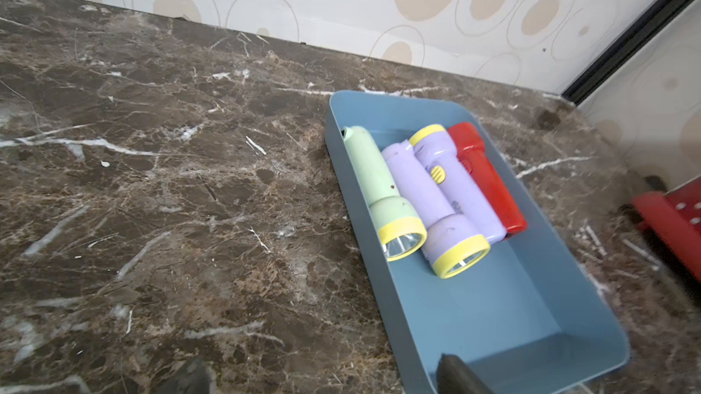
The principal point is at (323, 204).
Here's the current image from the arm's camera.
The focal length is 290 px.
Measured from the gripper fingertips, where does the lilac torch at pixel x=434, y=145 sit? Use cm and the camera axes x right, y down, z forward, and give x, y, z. (11.0, -10.8, 19.2)
